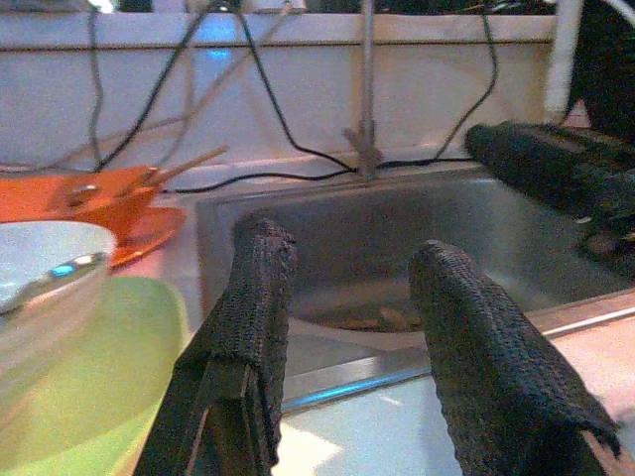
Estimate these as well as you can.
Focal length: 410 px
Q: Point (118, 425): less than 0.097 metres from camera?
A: No.
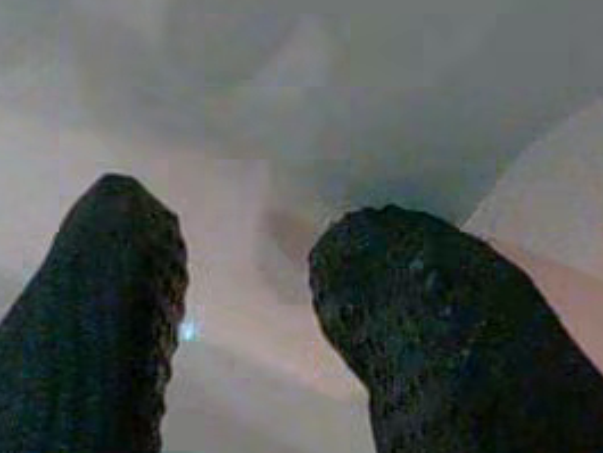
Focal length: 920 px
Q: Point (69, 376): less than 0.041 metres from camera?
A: No.
